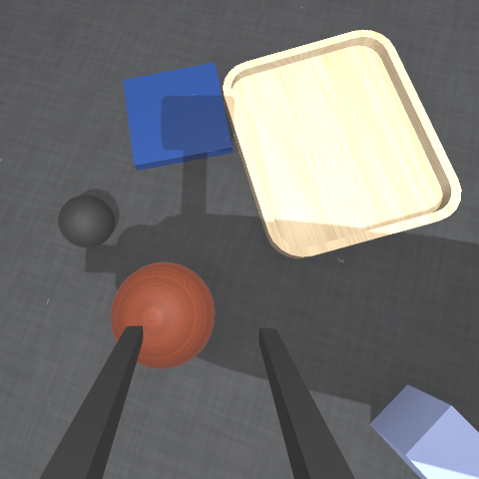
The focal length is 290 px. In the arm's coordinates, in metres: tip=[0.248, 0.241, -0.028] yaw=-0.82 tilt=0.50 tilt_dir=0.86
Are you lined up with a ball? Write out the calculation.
Ball: pixel (165, 313)
Where the gripper would land: (206, 321)
Error right in the picture ≈ -0.021 m
Error up in the picture ≈ 0.005 m
Picture right, in the arm's axes = (cos(yaw), sin(yaw)) = (cos(-0.82), sin(-0.82)) = (0.682, -0.731)
Picture up, in the arm's axes = (-sin(yaw), cos(yaw)) = (0.731, 0.682)
Move = error right · picture right + error up · picture up = -0.021 · (0.682, -0.731) + 0.005 · (0.731, 0.682) = (-0.011, 0.019) m
Target = tip + move = (0.248, 0.241) + (-0.011, 0.019) = (0.237, 0.260) m
Distance to move = √((-0.011)² + 0.019²) = 0.022 m
Lined up (within 0.02 m)? 0.022 ≥ 0.02, so no
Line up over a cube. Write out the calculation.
Cube: pixel (436, 438)
Where the gripper would land: (206, 321)
Error right in the picture ≈ 0.130 m
Error up in the picture ≈ -0.061 m
Picture right, in the arm's axes = (cos(yaw), sin(yaw)) = (cos(-0.82), sin(-0.82)) = (0.682, -0.731)
Picture up, in the arm's axes = (-sin(yaw), cos(yaw)) = (0.731, 0.682)
Move = error right · picture right + error up · picture up = 0.130 · (0.682, -0.731) + (-0.061) · (0.731, 0.682) = (0.044, -0.137) m
Target = tip + move = (0.248, 0.241) + (0.044, -0.137) = (0.292, 0.104) m
Distance to move = √(0.044² + (-0.137)²) = 0.144 m
Lined up already (within 0.02 m)? 0.144 ≥ 0.02, so no
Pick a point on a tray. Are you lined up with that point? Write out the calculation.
Tray: pixel (337, 145)
Where the gripper would land: (206, 321)
Error right in the picture ≈ 0.103 m
Error up in the picture ≈ 0.137 m
Picture right, in the arm's axes = (cos(yaw), sin(yaw)) = (cos(-0.82), sin(-0.82)) = (0.682, -0.731)
Picture up, in the arm's axes = (-sin(yaw), cos(yaw)) = (0.731, 0.682)
Move = error right · picture right + error up · picture up = 0.103 · (0.682, -0.731) + 0.137 · (0.731, 0.682) = (0.170, 0.018) m
Target = tip + move = (0.248, 0.241) + (0.170, 0.018) = (0.418, 0.259) m
Distance to move = √(0.170² + 0.018²) = 0.171 m
Lined up (within 0.02 m)? 0.171 ≥ 0.02, so no
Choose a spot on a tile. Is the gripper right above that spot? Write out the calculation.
Tile: pixel (177, 117)
Where the gripper would land: (206, 321)
Error right in the picture ≈ -0.028 m
Error up in the picture ≈ 0.160 m
Picture right, in the arm's axes = (cos(yaw), sin(yaw)) = (cos(-0.82), sin(-0.82)) = (0.682, -0.731)
Picture up, in the arm's axes = (-sin(yaw), cos(yaw)) = (0.731, 0.682)
Move = error right · picture right + error up · picture up = -0.028 · (0.682, -0.731) + 0.160 · (0.731, 0.682) = (0.098, 0.130) m
Target = tip + move = (0.248, 0.241) + (0.098, 0.130) = (0.346, 0.371) m
Distance to move = √(0.098² + 0.130²) = 0.163 m
Lined up (within 0.02 m)? 0.163 ≥ 0.02, so no
